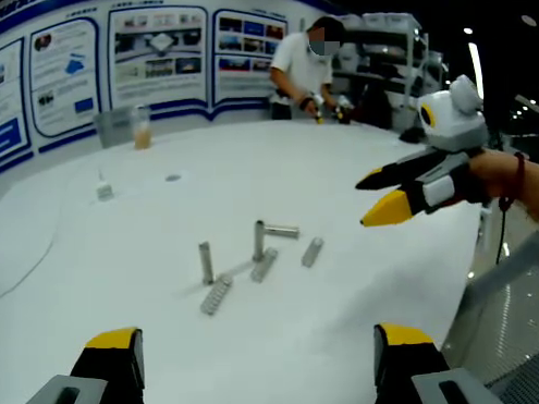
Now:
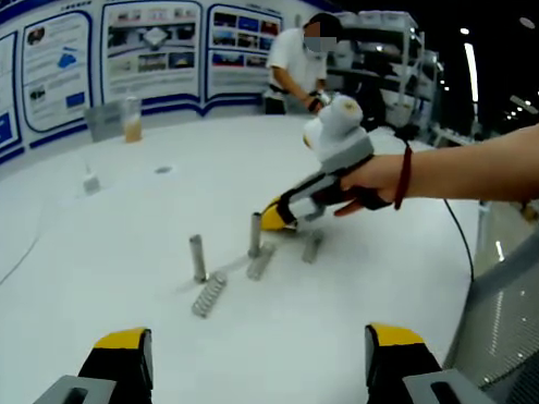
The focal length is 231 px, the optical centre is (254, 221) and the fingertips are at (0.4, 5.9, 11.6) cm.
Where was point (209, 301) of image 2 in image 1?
[216, 301]
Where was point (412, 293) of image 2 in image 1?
[406, 294]
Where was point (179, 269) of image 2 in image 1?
[186, 272]
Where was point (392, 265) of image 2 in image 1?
[387, 267]
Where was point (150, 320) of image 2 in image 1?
[155, 320]
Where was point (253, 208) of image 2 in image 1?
[256, 217]
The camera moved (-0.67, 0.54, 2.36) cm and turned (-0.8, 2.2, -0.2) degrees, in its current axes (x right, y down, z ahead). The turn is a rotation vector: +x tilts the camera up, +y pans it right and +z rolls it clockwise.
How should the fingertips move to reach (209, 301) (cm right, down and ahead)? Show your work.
Same point in image 1: (216, 301)
Lens distortion: small
Without the rotation = (216, 301) rotated by (0.8, -2.2, 0.2) degrees = (207, 298)
Shift in y = 298 - 301 = -3 px, too small to triangulate
Depth ≈ 21.7 cm
Right of the camera ≈ -4.4 cm
Down from the camera ≈ 8.0 cm
From the fingertips = (right, down, depth) - fingertips = (-4.4, 8.0, 21.7) - (0.4, 5.9, 11.6) = (-4.8, 2.1, 10.1) cm
Would closing now pinch that exact spot? no
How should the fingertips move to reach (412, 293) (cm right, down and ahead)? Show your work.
Same point in image 1: (406, 294)
Lens distortion: too large to triangulate
Depth ≈ 22.6 cm
Right of the camera ≈ 19.5 cm
Down from the camera ≈ 8.9 cm
From the fingertips = (right, down, depth) - fingertips = (19.5, 8.9, 22.6) - (0.4, 5.9, 11.6) = (19.1, 3.0, 11.0) cm
Would closing now pinch that exact spot? no
